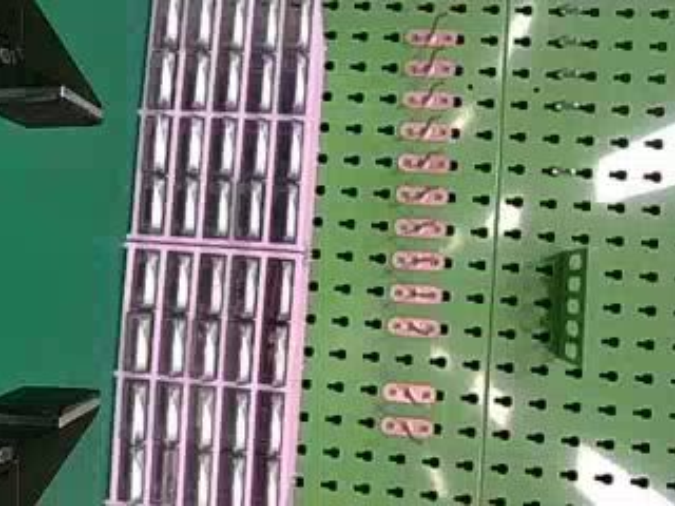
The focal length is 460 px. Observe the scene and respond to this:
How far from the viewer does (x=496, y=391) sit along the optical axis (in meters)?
0.690

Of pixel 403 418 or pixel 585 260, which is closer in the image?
pixel 585 260

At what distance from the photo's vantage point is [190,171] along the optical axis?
0.556m

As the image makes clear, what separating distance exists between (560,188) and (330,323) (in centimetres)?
40.1

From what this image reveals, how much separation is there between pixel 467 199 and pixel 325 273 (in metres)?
0.242

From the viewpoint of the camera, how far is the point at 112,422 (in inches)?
21.39

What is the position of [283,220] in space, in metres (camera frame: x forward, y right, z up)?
(0.553, -0.066, 0.040)

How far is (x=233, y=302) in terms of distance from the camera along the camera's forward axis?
54.7cm

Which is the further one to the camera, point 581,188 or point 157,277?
point 581,188

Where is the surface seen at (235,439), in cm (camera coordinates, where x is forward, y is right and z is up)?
(53.8, -12.3, -22.5)

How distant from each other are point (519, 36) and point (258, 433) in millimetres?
690

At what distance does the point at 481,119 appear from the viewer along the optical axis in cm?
71.3

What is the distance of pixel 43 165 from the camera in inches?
16.28

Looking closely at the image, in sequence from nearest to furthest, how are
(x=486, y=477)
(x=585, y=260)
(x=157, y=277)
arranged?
(x=157, y=277) → (x=585, y=260) → (x=486, y=477)

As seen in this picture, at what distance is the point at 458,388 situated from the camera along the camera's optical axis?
69.1cm

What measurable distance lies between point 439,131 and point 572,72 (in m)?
0.219

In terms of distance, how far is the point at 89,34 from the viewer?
453 mm

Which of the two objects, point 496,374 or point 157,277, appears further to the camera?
point 496,374

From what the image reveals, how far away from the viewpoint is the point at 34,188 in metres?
0.407

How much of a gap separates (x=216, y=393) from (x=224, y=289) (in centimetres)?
12.6

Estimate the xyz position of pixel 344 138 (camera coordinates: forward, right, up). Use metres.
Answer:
(0.714, 0.010, 0.179)

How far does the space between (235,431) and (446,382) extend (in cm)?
32.4

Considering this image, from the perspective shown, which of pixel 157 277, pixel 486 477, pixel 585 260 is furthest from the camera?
pixel 486 477
